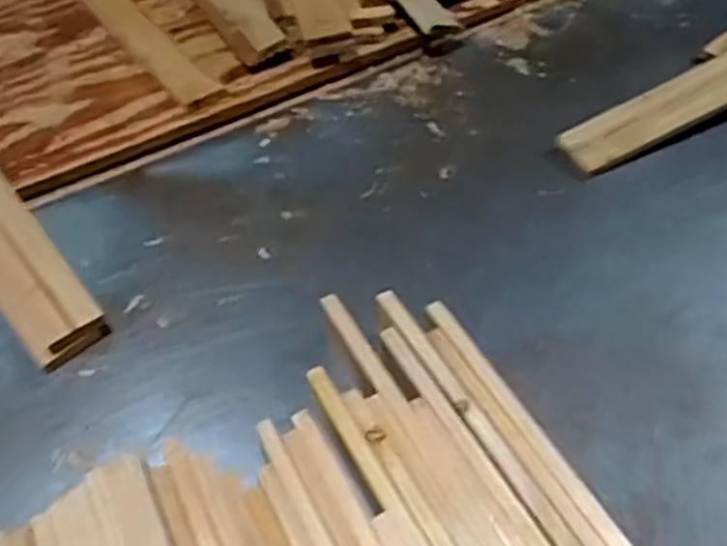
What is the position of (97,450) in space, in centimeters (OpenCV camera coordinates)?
(-23.2, 15.5, 66.3)

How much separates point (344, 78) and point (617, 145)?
0.344 m

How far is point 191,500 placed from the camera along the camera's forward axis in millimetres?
571

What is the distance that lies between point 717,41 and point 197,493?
752mm

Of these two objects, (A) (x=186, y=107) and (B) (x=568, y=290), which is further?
(A) (x=186, y=107)

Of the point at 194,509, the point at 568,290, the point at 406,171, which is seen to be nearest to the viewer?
the point at 194,509

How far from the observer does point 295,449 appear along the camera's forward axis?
1.946ft

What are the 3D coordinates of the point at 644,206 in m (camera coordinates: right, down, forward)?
(0.290, -0.069, 0.793)

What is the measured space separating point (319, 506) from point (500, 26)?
707mm

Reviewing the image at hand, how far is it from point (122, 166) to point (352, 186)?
0.277 m

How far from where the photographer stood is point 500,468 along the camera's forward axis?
1.875 feet

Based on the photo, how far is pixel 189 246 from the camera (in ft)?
2.699

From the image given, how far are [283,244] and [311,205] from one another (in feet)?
0.196

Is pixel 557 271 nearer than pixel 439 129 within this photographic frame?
Yes

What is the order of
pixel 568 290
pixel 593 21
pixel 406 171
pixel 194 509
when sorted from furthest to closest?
1. pixel 593 21
2. pixel 406 171
3. pixel 568 290
4. pixel 194 509

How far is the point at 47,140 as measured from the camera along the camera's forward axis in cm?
90.4

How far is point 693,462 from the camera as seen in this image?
628 mm

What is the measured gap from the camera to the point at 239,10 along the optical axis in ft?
3.304

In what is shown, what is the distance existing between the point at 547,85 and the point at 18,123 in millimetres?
654

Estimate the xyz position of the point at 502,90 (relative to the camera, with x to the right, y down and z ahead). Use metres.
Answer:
(0.169, -0.223, 0.930)

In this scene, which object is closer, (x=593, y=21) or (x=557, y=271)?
(x=557, y=271)

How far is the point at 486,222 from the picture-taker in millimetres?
801

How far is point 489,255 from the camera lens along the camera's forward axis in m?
0.767
